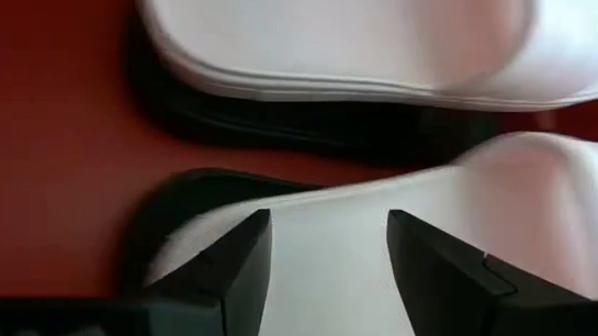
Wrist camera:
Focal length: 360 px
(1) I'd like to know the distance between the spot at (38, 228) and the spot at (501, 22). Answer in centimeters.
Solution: ~20.2cm
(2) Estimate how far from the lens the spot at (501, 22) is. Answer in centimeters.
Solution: ~14.5cm
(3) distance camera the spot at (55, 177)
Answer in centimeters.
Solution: ~14.2cm
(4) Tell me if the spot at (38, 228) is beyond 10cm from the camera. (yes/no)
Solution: Yes
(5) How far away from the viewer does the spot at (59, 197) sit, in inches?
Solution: ~5.6in
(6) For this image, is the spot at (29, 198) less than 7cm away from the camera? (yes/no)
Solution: No
